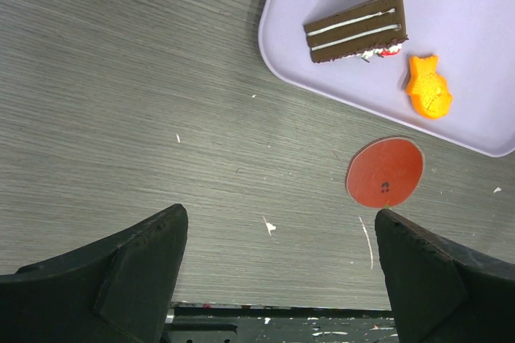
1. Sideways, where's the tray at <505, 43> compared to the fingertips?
Right by 21.2 cm.
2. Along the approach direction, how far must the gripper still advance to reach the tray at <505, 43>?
20.3 cm.
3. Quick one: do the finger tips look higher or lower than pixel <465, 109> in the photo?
Lower.
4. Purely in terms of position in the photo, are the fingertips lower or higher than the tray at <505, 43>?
Lower.
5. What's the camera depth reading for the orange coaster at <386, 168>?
31.7 cm.
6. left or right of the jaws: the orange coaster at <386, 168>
Right.
